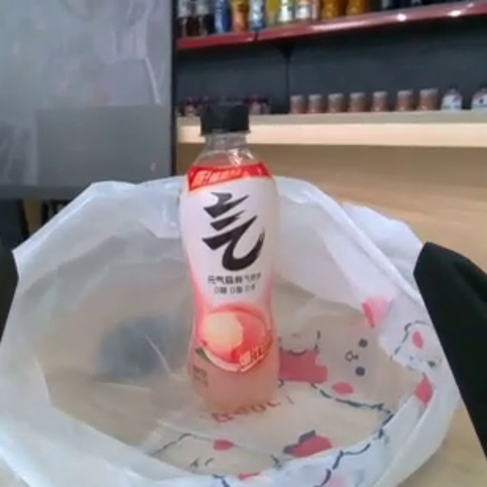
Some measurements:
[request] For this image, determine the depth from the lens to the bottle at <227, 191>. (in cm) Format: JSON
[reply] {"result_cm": 31.0}
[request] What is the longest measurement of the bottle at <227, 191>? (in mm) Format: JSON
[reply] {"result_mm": 207}
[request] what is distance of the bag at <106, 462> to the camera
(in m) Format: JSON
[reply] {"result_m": 0.289}
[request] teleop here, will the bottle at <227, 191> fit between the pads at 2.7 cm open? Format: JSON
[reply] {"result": false}
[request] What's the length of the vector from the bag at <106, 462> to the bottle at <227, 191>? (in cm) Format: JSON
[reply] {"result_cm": 17.4}
